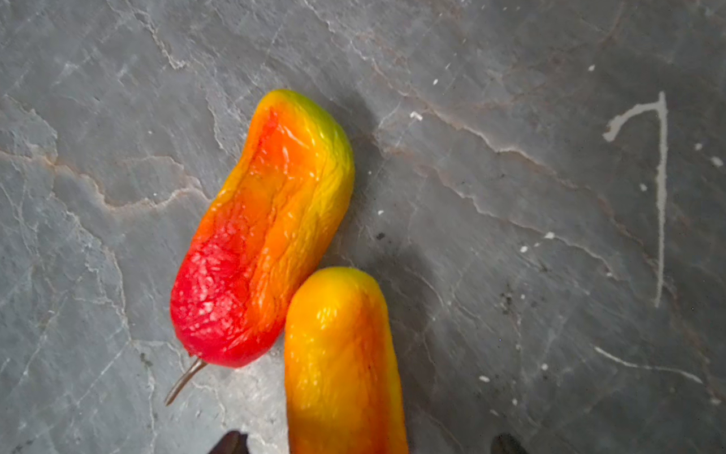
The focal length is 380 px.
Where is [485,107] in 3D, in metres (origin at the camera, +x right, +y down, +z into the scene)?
(0.045, -0.041, 0.137)

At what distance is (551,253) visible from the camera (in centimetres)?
12.7

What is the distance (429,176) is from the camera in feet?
0.451

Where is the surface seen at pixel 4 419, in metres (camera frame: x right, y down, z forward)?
(-0.139, 0.070, 0.153)

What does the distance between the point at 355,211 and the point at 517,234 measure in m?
0.057

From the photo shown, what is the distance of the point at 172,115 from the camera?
0.520 feet

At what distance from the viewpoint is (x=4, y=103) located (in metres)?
0.174

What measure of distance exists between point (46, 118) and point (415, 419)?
0.622 ft

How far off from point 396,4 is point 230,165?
87mm

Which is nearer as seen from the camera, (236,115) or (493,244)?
(493,244)

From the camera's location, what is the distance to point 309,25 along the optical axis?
15.4 centimetres

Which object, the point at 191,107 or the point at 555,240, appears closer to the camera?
the point at 555,240

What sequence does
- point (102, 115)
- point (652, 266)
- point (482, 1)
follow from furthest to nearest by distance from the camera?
point (102, 115)
point (482, 1)
point (652, 266)

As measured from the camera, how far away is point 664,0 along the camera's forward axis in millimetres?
132

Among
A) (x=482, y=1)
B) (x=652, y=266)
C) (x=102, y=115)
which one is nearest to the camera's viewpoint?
(x=652, y=266)

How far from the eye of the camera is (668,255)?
0.121m

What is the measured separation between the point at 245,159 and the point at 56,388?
0.119 m

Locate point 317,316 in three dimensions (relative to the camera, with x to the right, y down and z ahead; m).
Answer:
(-0.012, 0.022, 0.103)

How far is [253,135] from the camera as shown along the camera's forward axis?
0.114m

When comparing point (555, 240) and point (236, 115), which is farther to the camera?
point (236, 115)

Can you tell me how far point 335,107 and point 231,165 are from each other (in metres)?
0.046

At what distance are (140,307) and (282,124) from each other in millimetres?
92

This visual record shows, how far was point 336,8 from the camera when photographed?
0.153m
